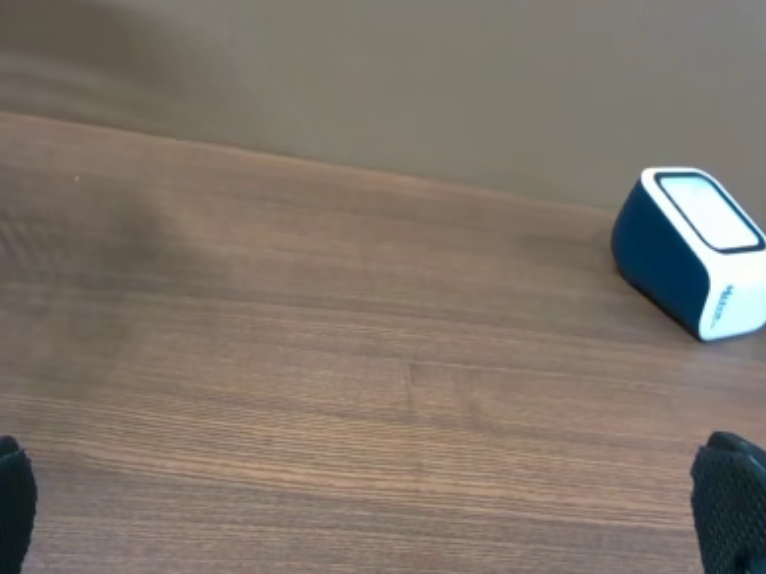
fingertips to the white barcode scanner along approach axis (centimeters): 33.3
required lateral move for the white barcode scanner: right
